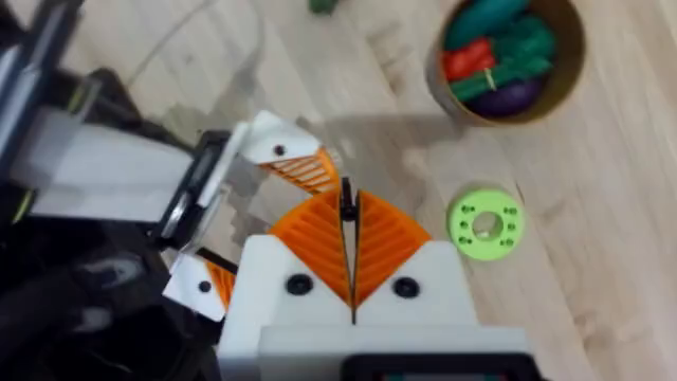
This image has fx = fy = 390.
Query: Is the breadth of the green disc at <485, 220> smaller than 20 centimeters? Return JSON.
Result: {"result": true}
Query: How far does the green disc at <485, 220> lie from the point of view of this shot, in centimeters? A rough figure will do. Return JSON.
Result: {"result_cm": 48}
